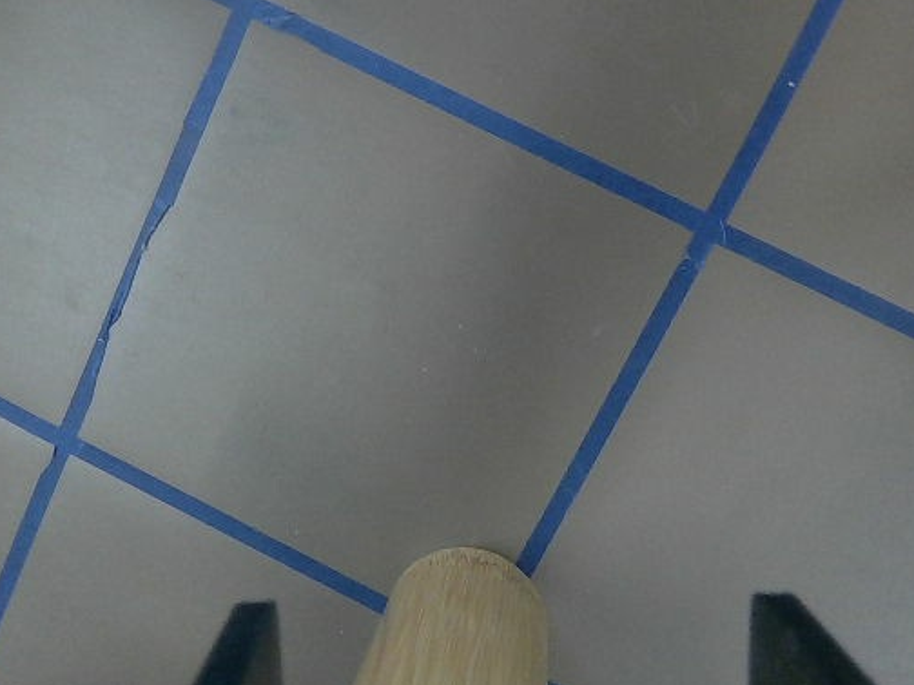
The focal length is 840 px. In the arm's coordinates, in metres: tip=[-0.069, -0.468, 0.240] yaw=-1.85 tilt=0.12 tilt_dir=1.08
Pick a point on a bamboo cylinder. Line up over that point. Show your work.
Bamboo cylinder: pixel (463, 635)
Going straight down, the gripper lands at: (534, 394)
Gap right in the image ≈ -0.027 m
Gap up in the image ≈ -0.084 m
Image right, in the arm's axes = (cos(yaw), sin(yaw)) = (cos(-1.85), sin(-1.85)) = (-0.276, -0.961)
Image up, in the arm's axes = (-sin(yaw), cos(yaw)) = (0.961, -0.276)
Move = gap right * image right + gap up * image up = -0.027 * (-0.276, -0.961) + (-0.084) * (0.961, -0.276) = (-0.073, 0.049) m
New position = tip + move = (-0.069, -0.468) + (-0.073, 0.049) = (-0.142, -0.419) m
Length of the move = sqrt((-0.073)^2 + 0.049^2) = 0.088 m
Lined up to begin with (within 0.02 m)? 0.088 >= 0.02, so no
